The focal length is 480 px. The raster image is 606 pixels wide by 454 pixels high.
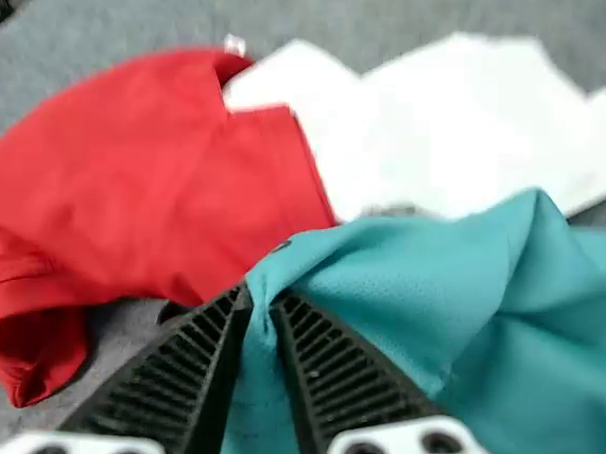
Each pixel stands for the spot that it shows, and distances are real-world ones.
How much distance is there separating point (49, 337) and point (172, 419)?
237 mm

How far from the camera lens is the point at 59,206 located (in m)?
0.256

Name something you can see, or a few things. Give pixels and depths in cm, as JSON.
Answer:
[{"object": "small white tag", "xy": [232, 42], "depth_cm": 33.1}, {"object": "rumpled red shirt", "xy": [115, 211], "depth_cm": 25.1}]

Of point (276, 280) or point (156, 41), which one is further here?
point (156, 41)

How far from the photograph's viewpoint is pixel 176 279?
0.240 m

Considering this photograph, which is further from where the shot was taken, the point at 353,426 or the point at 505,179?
the point at 505,179

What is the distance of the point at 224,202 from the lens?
0.236 meters

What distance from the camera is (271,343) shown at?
12.2 centimetres

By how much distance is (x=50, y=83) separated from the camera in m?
0.356

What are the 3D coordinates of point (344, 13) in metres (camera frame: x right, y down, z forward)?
(0.027, -0.142, 0.321)

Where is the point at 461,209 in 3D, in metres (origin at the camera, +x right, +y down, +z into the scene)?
(0.084, -0.009, 0.263)

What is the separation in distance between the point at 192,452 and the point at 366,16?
0.986ft

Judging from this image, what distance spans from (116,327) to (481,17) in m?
0.293

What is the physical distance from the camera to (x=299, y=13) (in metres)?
0.327

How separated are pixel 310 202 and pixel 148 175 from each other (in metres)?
0.092

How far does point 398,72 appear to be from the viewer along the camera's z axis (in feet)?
0.955

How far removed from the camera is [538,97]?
0.908ft

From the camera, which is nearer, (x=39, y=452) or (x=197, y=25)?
(x=39, y=452)
